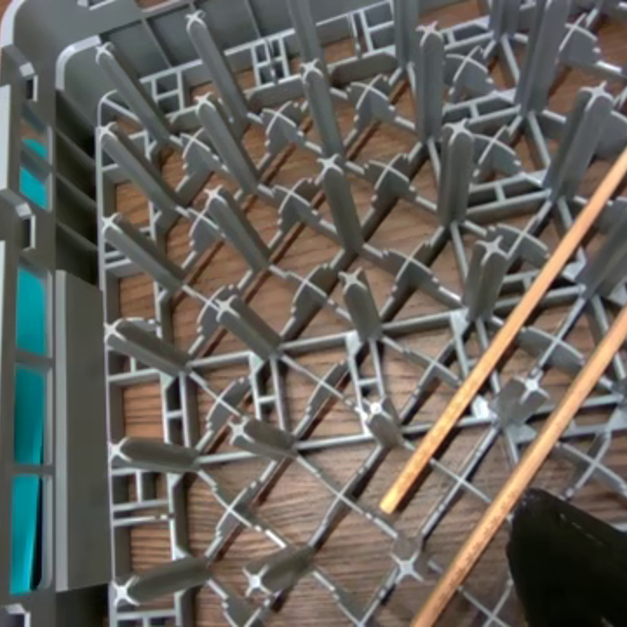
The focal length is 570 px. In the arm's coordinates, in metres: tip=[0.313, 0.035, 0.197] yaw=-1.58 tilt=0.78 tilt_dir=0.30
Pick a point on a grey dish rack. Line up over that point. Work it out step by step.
Grey dish rack: at (33, 208)
Going straight down, the gripper lands at: (353, 503)
Offset right in the image ≈ -0.155 m
Offset up in the image ≈ 0.150 m
Image right, in the arm's axes = (cos(yaw), sin(yaw)) = (cos(-1.58), sin(-1.58)) = (-0.009, -1.000)
Image up, in the arm's axes = (-sin(yaw), cos(yaw)) = (1.000, -0.009)
Move = offset right × image right + offset up × image up = -0.155 × (-0.009, -1.000) + 0.150 × (1.000, -0.009) = (0.151, 0.154) m
New position = tip + move = (0.313, 0.035) + (0.151, 0.154) = (0.464, 0.189) m
Distance to move = √(0.151² + 0.154²) = 0.216 m
Lined up to begin with (within 0.02 m)? 0.216 ≥ 0.02, so no
